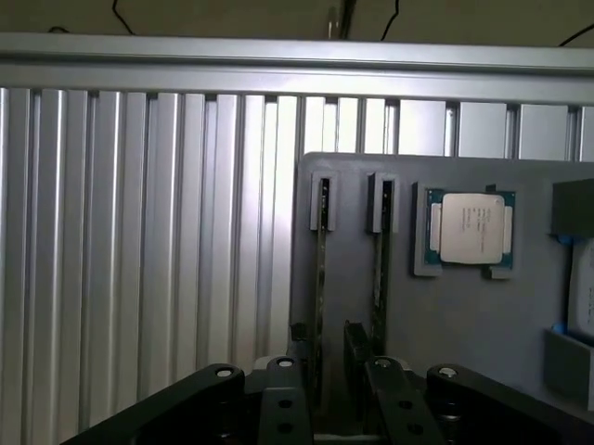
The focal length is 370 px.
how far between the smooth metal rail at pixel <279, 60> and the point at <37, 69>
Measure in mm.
167
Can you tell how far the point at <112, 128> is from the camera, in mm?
246
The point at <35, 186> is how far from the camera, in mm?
248
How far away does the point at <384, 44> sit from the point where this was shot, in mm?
239
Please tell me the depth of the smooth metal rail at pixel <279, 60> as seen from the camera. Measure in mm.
241
